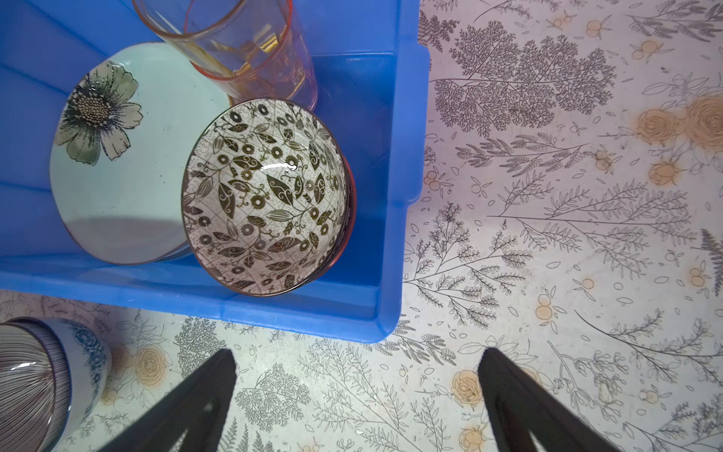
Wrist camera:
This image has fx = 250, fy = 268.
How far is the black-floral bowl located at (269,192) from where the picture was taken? 21 centimetres
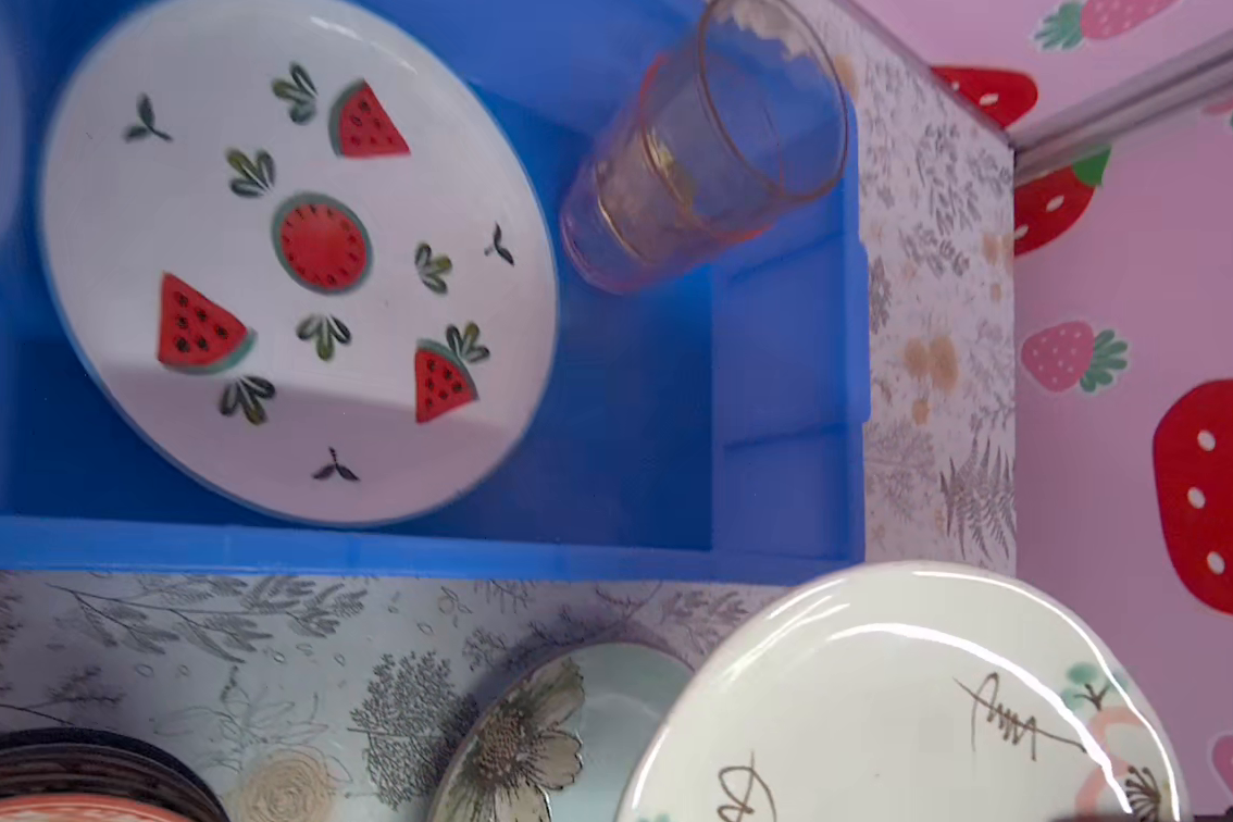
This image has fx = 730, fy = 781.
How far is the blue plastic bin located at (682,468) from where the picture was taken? 42 centimetres
